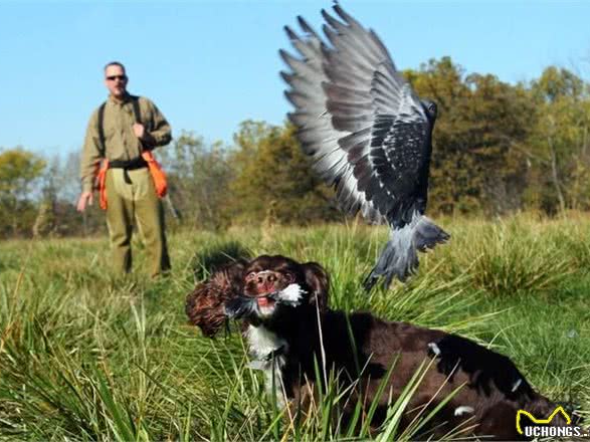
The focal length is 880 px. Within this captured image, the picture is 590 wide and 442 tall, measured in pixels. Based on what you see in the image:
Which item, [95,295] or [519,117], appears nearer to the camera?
[95,295]

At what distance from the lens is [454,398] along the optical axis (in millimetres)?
3433

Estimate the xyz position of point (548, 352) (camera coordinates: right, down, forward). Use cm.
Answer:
(137, 71, 478)

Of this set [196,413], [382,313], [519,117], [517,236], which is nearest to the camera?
[196,413]

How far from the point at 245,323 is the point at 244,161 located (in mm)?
37957

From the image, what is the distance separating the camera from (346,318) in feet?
11.7

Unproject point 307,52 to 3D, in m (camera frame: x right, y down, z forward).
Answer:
(0.04, -0.54, 2.83)

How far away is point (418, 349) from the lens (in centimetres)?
353

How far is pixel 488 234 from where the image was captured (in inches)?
316

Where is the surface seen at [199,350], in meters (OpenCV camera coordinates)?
(-0.50, 0.67, 4.61)

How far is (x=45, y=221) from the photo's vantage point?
174 inches

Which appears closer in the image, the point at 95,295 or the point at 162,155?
the point at 95,295

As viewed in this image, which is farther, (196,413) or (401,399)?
(196,413)

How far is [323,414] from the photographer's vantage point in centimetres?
286

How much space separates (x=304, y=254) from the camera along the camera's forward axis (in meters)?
6.40

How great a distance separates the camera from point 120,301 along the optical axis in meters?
6.08

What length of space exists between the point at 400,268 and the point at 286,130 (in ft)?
98.0

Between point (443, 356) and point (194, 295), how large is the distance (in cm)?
103

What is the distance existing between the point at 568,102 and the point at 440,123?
50.1 feet

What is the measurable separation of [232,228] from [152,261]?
2.77 meters

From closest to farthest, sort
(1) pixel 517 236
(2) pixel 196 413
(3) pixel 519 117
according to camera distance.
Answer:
(2) pixel 196 413, (1) pixel 517 236, (3) pixel 519 117

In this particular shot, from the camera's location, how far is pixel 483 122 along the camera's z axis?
108ft

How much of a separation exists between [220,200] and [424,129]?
28.9 m
